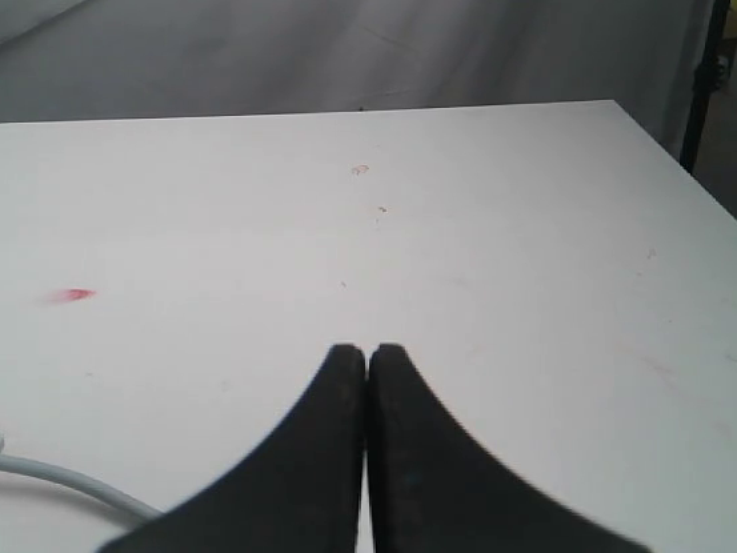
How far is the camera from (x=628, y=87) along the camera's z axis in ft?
3.249

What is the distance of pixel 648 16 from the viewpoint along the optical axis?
3.055 feet

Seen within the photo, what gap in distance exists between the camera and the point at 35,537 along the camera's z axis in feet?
0.949

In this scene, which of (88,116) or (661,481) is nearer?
(661,481)

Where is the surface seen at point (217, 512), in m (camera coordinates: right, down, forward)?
(-0.015, 0.023, 0.065)

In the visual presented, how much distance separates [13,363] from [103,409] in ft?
0.233

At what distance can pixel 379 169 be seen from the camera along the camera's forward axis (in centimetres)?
56.7

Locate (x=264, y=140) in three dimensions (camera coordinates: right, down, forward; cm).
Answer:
(-9.9, -12.9, 61.7)

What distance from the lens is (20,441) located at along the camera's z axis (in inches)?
13.03

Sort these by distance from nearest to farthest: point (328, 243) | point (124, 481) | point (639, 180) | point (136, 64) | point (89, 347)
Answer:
point (124, 481)
point (89, 347)
point (328, 243)
point (639, 180)
point (136, 64)

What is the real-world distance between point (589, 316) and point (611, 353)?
0.033m

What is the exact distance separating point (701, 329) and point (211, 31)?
738 millimetres

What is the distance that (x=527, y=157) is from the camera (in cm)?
58.6

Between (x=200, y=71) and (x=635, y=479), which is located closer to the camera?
(x=635, y=479)

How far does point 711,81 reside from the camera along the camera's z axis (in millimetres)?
914

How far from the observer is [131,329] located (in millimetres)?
399

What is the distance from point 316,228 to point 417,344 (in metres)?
0.145

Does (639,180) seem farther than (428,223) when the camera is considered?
Yes

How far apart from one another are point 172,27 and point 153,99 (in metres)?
0.108

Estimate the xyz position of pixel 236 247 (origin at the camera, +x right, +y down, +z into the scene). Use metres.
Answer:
(-0.095, -0.021, 0.471)

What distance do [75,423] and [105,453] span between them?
0.029m

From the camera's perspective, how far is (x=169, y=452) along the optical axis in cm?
32.6

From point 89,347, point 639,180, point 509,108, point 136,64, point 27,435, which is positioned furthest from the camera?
point 136,64
